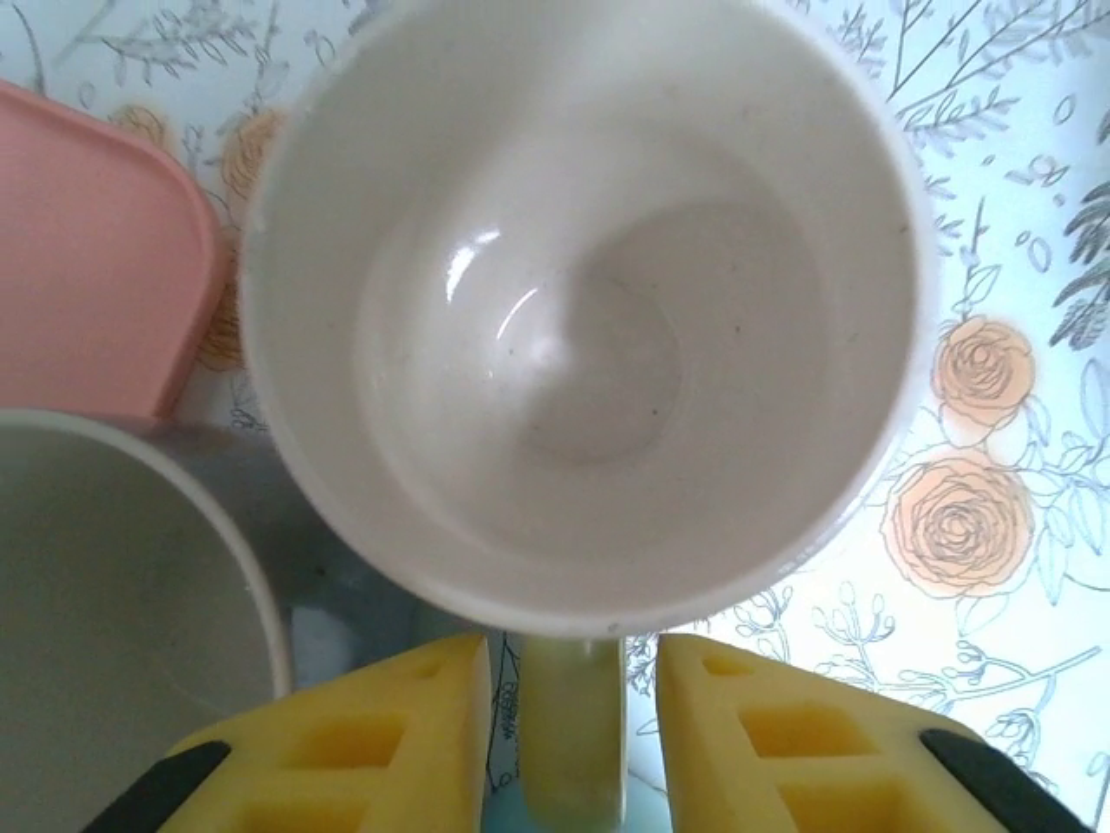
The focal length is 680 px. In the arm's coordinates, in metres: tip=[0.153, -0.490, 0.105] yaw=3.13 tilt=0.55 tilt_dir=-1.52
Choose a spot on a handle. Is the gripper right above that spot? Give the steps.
Handle: at (573, 681)
Where the gripper would land: (573, 664)
Gap right in the image: about 0.000 m
Gap up in the image: about -0.001 m
Image right, in the arm's axes = (cos(yaw), sin(yaw)) = (cos(3.13), sin(3.13)) = (-1.000, 0.012)
Image up, in the arm's axes = (-sin(yaw), cos(yaw)) = (-0.012, -1.000)
Move = gap right * image right + gap up * image up = 0.000 * (-1.000, 0.012) + (-0.001) * (-0.012, -1.000) = (0.000, 0.001) m
Target = tip + move = (0.153, -0.490) + (0.000, 0.001) = (0.153, -0.489) m
Distance to move = sqrt(0.000^2 + 0.001^2) = 0.001 m
Lined up (within 0.02 m)? 0.001 < 0.02, so yes
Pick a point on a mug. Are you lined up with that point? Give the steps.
Mug: at (592, 259)
Where the gripper would land: (573, 664)
Gap right in the image: about 0.004 m
Gap up in the image: about 0.071 m
Image right, in the arm's axes = (cos(yaw), sin(yaw)) = (cos(3.13), sin(3.13)) = (-1.000, 0.012)
Image up, in the arm's axes = (-sin(yaw), cos(yaw)) = (-0.012, -1.000)
Move = gap right * image right + gap up * image up = 0.004 * (-1.000, 0.012) + 0.071 * (-0.012, -1.000) = (-0.005, -0.071) m
Target = tip + move = (0.153, -0.490) + (-0.005, -0.071) = (0.148, -0.561) m
Distance to move = sqrt((-0.005)^2 + (-0.071)^2) = 0.071 m
Lined up (within 0.02 m)? 0.071 >= 0.02, so no
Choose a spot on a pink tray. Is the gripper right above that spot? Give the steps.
Pink tray: at (113, 276)
Where the gripper would land: (573, 664)
Gap right in the image: about -0.129 m
Gap up in the image: about 0.085 m
Image right, in the arm's axes = (cos(yaw), sin(yaw)) = (cos(3.13), sin(3.13)) = (-1.000, 0.012)
Image up, in the arm's axes = (-sin(yaw), cos(yaw)) = (-0.012, -1.000)
Move = gap right * image right + gap up * image up = -0.129 * (-1.000, 0.012) + 0.085 * (-0.012, -1.000) = (0.128, -0.087) m
Target = tip + move = (0.153, -0.490) + (0.128, -0.087) = (0.281, -0.577) m
Distance to move = sqrt(0.128^2 + (-0.087)^2) = 0.155 m
Lined up (within 0.02 m)? 0.155 >= 0.02, so no
